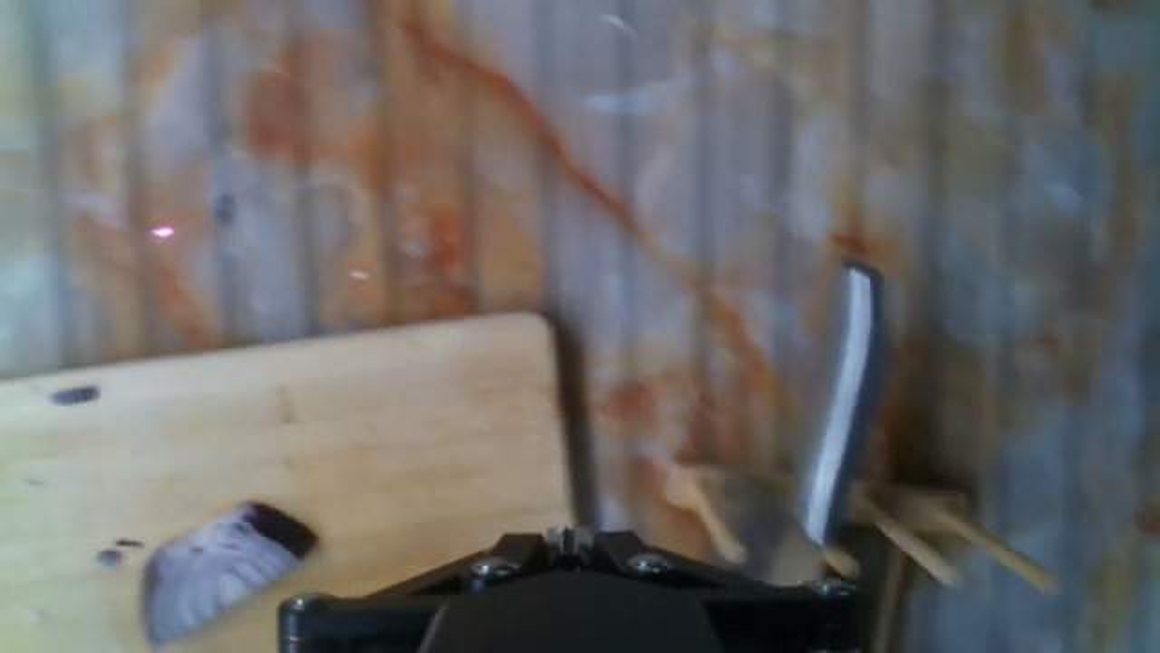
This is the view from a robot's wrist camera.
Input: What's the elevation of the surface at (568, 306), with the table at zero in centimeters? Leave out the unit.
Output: 0.0
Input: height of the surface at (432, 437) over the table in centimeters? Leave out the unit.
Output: 1.9
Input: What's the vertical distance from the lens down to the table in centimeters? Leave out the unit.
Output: 41.7
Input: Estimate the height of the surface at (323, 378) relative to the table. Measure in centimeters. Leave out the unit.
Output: 1.9
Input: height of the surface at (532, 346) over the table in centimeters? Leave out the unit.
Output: 1.9
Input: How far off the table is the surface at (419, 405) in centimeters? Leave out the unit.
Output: 1.9
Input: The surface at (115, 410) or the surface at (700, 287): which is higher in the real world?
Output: surface at (115, 410)
